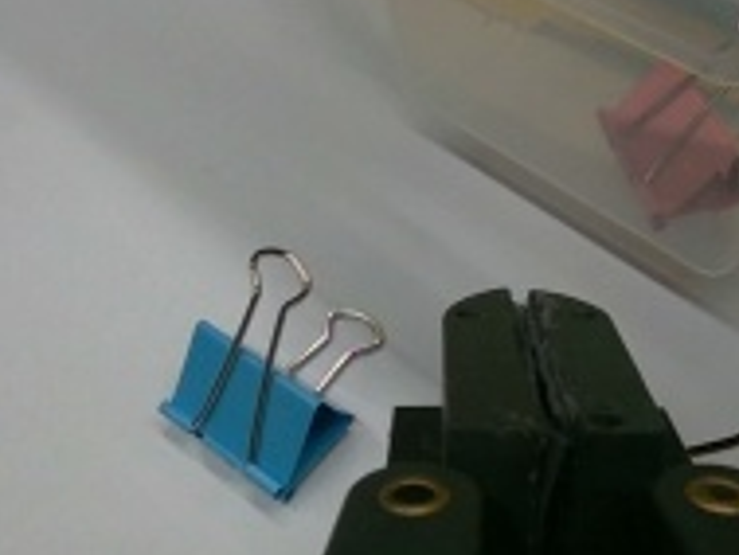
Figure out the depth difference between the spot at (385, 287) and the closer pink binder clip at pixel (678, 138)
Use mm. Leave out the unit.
66
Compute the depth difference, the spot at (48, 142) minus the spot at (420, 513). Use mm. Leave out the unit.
235
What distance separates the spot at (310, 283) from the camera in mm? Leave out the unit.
246
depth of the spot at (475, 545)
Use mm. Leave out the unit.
65
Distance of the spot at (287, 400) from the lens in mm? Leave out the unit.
197
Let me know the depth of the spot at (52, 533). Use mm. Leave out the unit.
206
